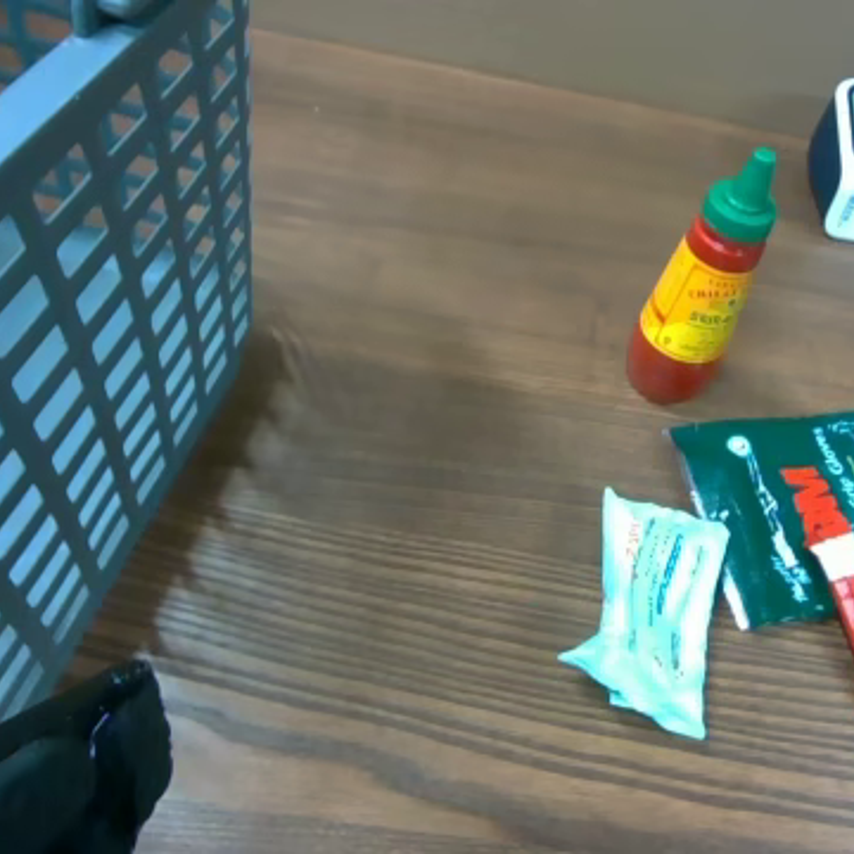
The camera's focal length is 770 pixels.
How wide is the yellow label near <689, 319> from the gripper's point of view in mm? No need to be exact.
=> About 54 mm.
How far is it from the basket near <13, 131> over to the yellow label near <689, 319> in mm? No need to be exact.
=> About 357 mm.
